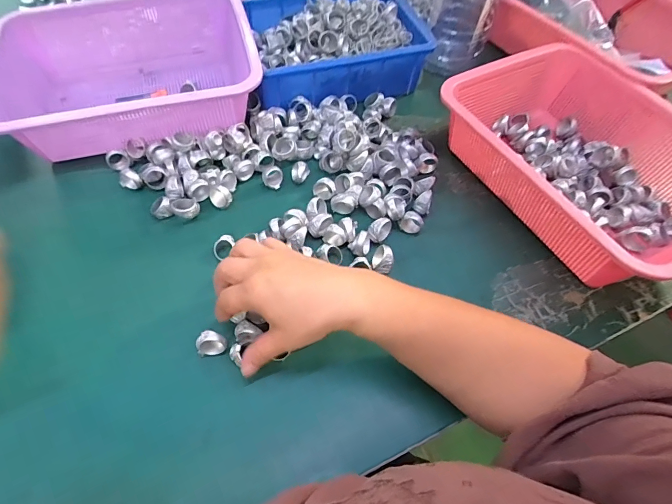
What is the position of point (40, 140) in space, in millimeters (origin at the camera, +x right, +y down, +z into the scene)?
(-329, -123, 424)

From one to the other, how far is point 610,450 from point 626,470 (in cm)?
3.8

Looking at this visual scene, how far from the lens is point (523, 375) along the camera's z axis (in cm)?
28.4

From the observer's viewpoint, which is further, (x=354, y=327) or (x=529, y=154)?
(x=529, y=154)

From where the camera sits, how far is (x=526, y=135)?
504mm

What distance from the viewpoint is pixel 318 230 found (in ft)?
1.396

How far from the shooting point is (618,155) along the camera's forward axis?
0.477 metres

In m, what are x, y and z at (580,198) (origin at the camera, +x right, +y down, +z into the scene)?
(0.268, -0.057, 0.456)

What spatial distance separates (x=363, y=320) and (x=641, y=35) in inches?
30.32

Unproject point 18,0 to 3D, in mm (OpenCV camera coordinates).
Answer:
(-527, -413, 643)

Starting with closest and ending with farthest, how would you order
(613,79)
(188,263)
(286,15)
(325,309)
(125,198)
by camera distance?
(325,309) < (188,263) < (125,198) < (613,79) < (286,15)

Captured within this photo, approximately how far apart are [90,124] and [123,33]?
8.31 inches

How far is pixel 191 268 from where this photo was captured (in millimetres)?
395

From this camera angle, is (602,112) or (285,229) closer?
(285,229)

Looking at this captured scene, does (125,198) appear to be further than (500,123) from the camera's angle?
No

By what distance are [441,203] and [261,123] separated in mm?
241

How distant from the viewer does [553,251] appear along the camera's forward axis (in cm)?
43.5

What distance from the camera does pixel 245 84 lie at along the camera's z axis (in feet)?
1.458

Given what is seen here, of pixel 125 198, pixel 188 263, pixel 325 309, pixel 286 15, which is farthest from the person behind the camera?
pixel 286 15

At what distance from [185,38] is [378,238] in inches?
16.59

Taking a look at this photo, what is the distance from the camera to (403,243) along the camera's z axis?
1.456 feet

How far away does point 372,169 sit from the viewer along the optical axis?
47.2cm

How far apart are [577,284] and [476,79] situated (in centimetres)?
25.1
